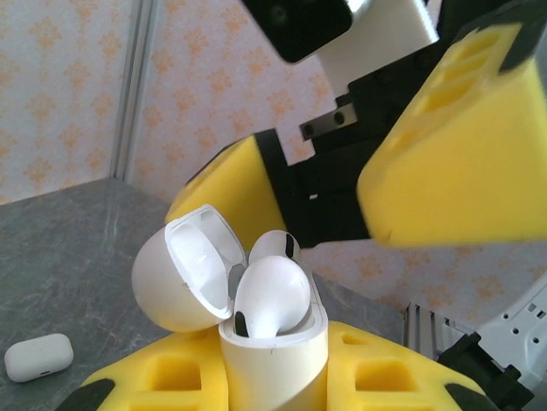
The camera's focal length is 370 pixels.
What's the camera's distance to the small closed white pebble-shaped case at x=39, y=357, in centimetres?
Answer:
38.0 centimetres, roughly.
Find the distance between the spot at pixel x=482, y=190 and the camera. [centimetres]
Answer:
Depth: 6.7 centimetres.
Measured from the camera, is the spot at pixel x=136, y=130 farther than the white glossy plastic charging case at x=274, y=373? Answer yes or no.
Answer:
yes
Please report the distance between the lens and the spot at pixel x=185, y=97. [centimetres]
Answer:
Around 80.5 centimetres.
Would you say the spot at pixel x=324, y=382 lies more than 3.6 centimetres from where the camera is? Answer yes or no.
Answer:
yes
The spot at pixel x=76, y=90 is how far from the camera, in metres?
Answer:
It's 0.718 metres away.
